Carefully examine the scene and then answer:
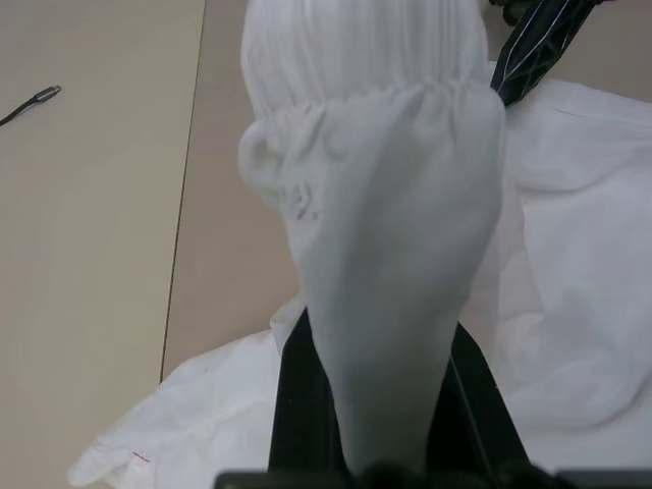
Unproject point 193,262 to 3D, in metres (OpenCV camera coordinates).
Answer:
(-0.089, 0.012, 0.276)

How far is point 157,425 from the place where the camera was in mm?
229

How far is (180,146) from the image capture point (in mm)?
339

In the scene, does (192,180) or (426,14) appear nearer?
(426,14)

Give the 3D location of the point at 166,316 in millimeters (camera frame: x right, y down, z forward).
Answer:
(-106, 48, 271)

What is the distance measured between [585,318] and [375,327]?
177 millimetres

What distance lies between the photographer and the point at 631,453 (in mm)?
166

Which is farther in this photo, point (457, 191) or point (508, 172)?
point (508, 172)

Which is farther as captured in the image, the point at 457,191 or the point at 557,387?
the point at 557,387

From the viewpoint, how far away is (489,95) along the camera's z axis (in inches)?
2.39

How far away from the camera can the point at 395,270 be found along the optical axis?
6.2cm

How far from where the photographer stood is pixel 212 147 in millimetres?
318

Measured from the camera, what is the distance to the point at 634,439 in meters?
0.17

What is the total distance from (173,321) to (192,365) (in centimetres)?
3.7

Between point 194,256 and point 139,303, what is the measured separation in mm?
52

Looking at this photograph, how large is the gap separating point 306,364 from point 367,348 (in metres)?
0.01

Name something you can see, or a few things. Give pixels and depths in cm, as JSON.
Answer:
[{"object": "fabric", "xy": [387, 256], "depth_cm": 6.1}]

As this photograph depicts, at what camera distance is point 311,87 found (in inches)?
2.41
